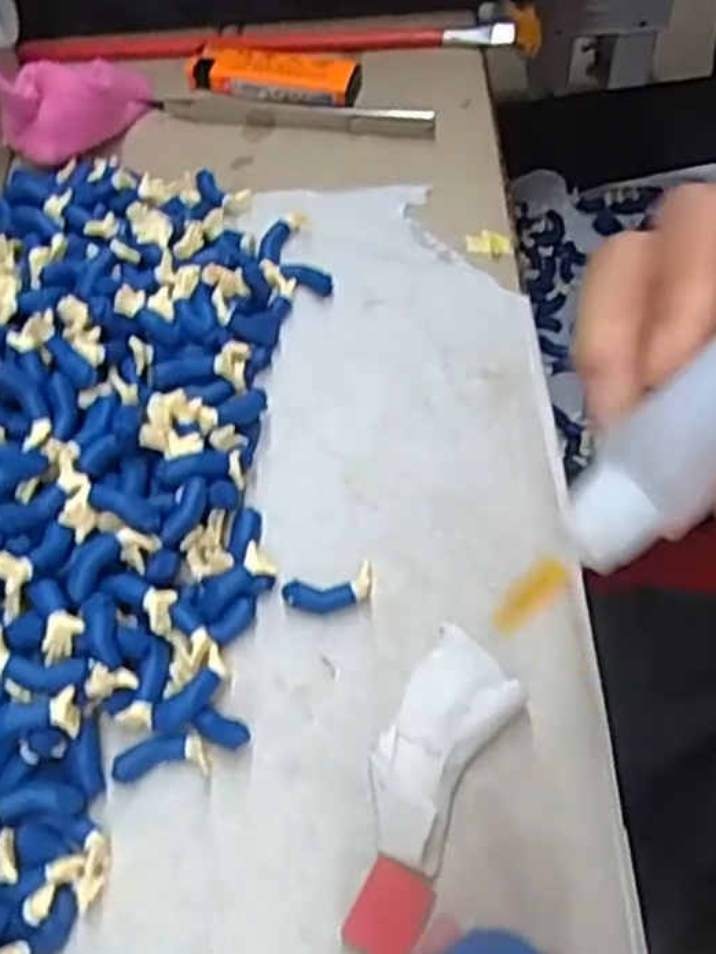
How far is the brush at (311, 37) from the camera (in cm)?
46.4
